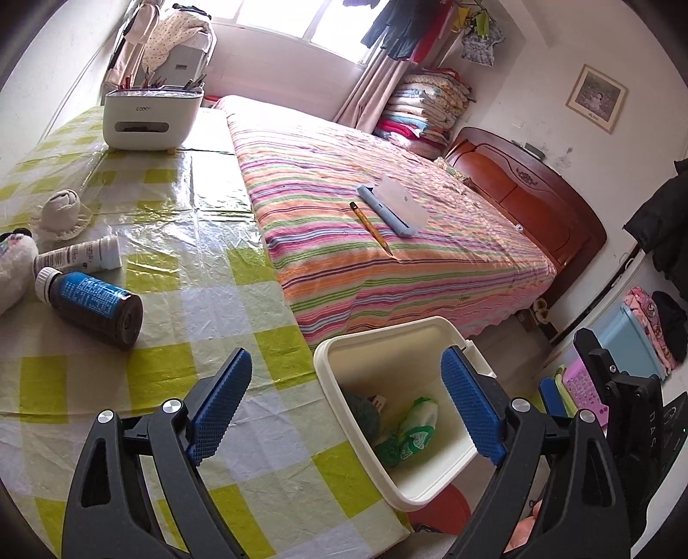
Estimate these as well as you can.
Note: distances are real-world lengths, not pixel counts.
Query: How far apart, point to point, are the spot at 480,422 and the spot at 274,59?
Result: The 3D distance between the spot at 480,422 and the spot at 274,59 comes to 286.8 cm.
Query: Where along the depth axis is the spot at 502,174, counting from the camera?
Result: The camera sees the spot at 502,174 at a depth of 186.6 cm.
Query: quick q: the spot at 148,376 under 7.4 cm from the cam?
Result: nope
